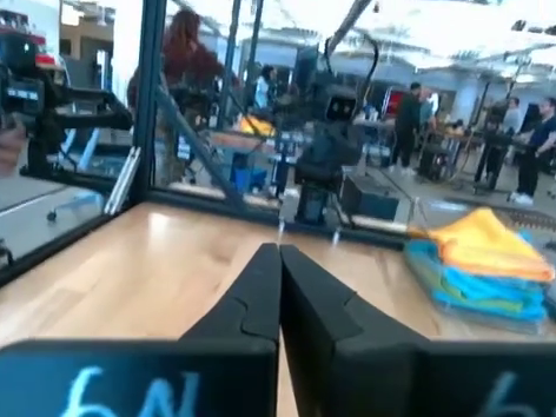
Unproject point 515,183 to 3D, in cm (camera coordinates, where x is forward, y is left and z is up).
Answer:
(445.6, -259.8, 27.8)

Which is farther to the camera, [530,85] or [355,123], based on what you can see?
[530,85]

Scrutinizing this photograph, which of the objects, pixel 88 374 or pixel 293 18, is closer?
pixel 88 374

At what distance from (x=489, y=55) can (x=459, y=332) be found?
4504mm

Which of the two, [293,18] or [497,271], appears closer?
[497,271]

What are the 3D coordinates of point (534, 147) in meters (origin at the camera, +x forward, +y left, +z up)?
(4.387, -2.751, 0.655)

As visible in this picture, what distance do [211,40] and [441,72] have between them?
274.5 centimetres

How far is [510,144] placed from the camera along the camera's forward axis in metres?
4.38

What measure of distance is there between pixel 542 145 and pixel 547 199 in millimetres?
601

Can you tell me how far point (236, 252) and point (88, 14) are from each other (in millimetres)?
2863

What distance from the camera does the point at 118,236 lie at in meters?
0.61

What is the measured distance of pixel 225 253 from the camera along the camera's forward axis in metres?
0.61

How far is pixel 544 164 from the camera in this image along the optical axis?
14.486 ft

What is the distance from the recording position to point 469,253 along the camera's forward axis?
1.818ft

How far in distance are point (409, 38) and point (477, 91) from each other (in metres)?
0.94

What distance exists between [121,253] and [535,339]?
22.45 inches

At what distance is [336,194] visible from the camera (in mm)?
782

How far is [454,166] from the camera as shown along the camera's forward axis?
4415 mm

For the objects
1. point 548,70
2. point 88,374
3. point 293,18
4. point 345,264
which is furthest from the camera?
point 548,70

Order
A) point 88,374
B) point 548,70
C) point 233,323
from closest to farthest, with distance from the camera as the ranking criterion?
point 88,374 → point 233,323 → point 548,70

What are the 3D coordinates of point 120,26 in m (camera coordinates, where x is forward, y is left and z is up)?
(2.748, 1.172, 1.357)

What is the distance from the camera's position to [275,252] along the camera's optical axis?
10.1 centimetres

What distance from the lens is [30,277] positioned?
44.9 centimetres
